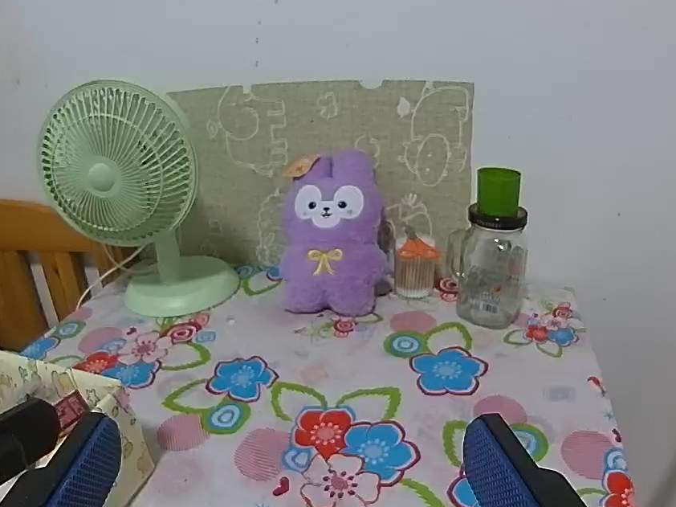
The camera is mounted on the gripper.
1. which way does the green fan need to move to get to the purple plush toy? left or right?
Right.
2. Is the purple plush toy narrow enough to fit in a gripper that opens to 28 centimeters? Return a boolean.
True
3. To bring the green fan over to the purple plush toy, does the robot need to move it down or up in the image?
Down.
